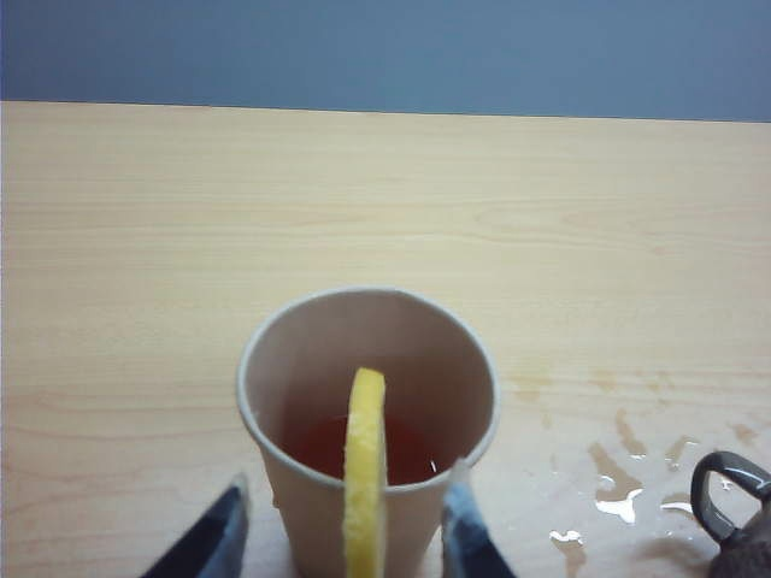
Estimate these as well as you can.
[request] For the fingertips to meet the lemon slice, what sideways, vertical and forward/back shift is required? (in mm) Format: JSON Use signs: + is right and up and forward.
[reply] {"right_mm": 3, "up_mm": 2, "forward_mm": 16}
[request] How far in the gripper's pointing direction does the paper cup lie beyond the fingertips? (in mm) Format: JSON
[reply] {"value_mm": 86}
[request] Lateral shift needed to align the end effector with the paper cup? (in mm) Format: JSON Count right as positive.
[reply] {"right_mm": -23}
